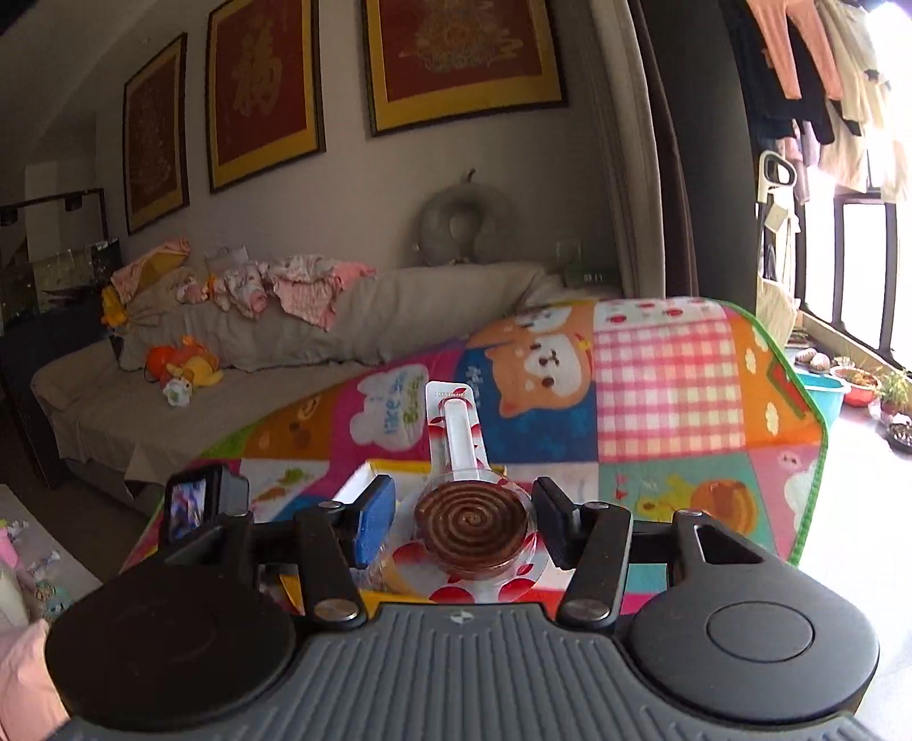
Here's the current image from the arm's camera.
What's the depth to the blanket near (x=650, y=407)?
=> 0.508 m
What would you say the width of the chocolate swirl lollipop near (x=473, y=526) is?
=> 0.034 m
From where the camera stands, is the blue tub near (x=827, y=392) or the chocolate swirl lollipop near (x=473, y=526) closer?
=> The chocolate swirl lollipop
